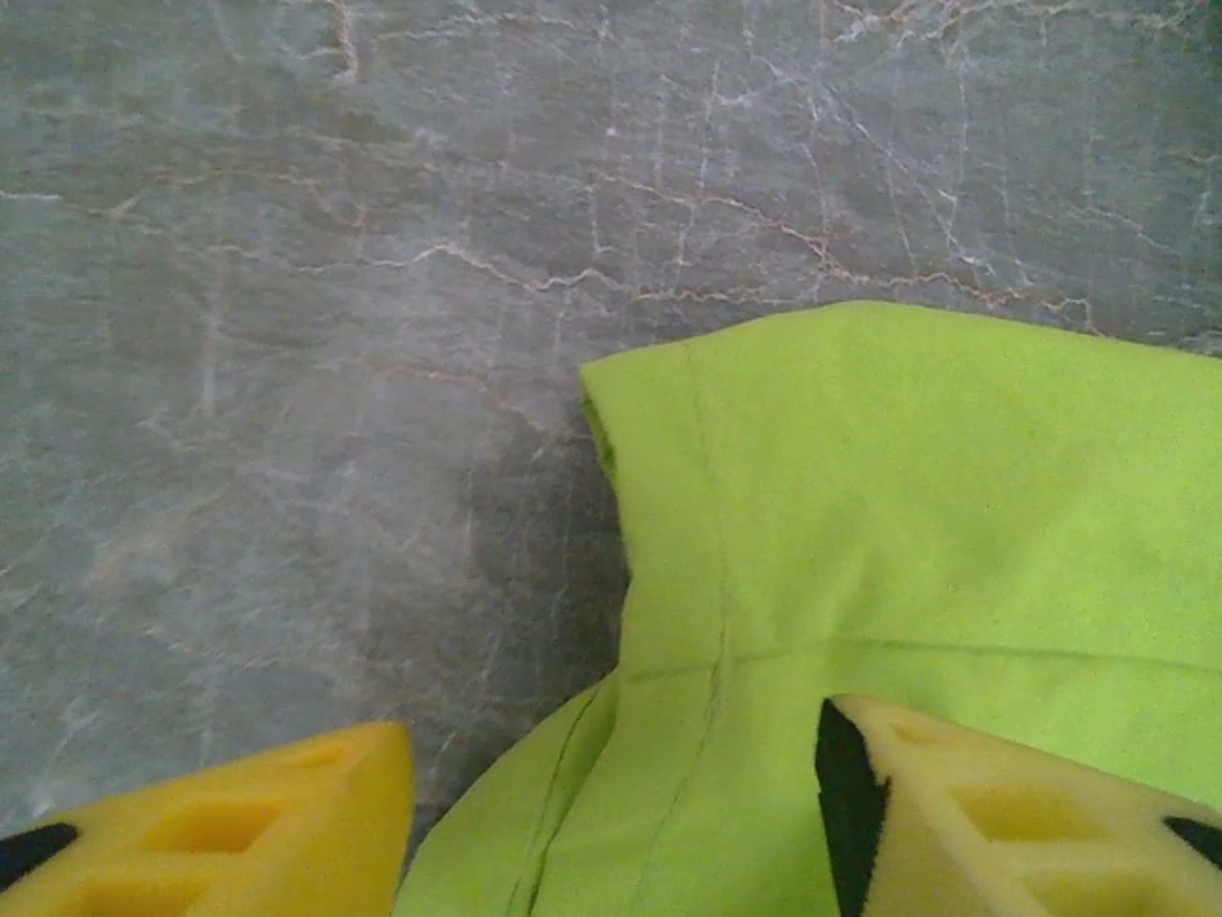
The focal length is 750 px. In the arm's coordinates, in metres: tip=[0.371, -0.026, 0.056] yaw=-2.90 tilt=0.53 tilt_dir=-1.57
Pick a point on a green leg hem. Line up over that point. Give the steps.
Green leg hem: pixel (659, 574)
Where the gripper would land: (584, 676)
Offset right in the image: about 0.010 m
Offset up in the image: about 0.019 m
Image right, in the arm's axes = (cos(yaw), sin(yaw)) = (cos(-2.90), sin(-2.90)) = (-0.971, -0.239)
Image up, in the arm's axes = (-sin(yaw), cos(yaw)) = (0.239, -0.971)
Move = offset right * image right + offset up * image up = 0.010 * (-0.971, -0.239) + 0.019 * (0.239, -0.971) = (-0.005, -0.021) m
Goal = tip + move = (0.371, -0.026) + (-0.005, -0.021) = (0.366, -0.047) m
Length of the move = sqrt((-0.005)^2 + (-0.021)^2) = 0.022 m
Lined up before moving (within 0.02 m)? 0.022 >= 0.02, so no
